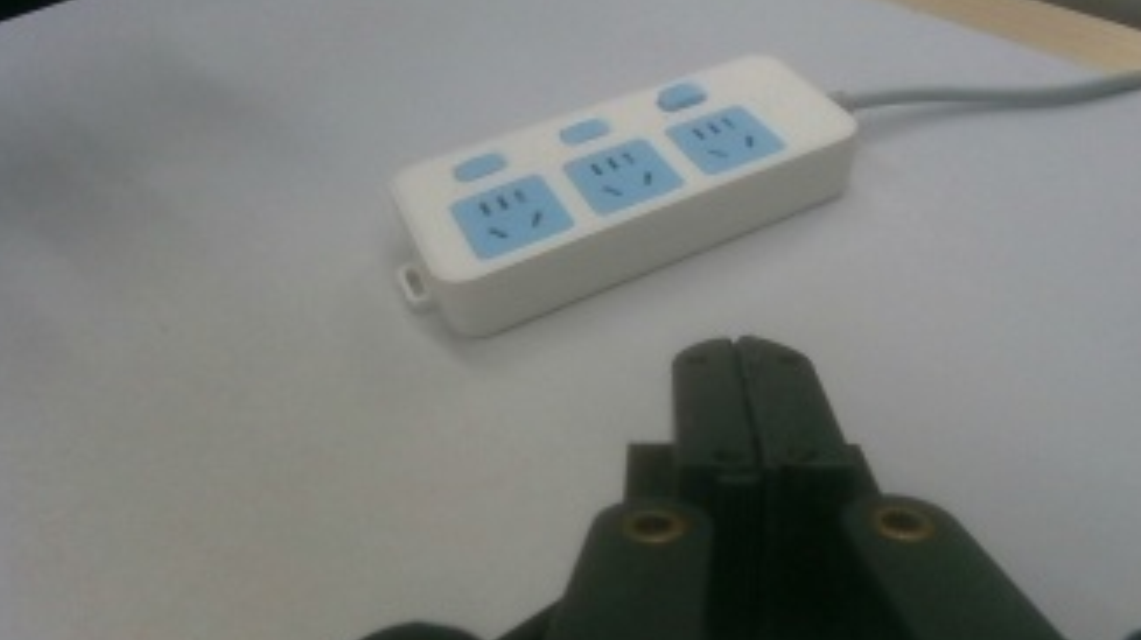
(1) Tell me the actual length of the power strip. In centimetres, please.
Solution: My estimate is 16.7 cm.
(2) Please tell me the depth of the power strip as seen from the camera. In centimetres, please.
Solution: That's 25.5 cm.
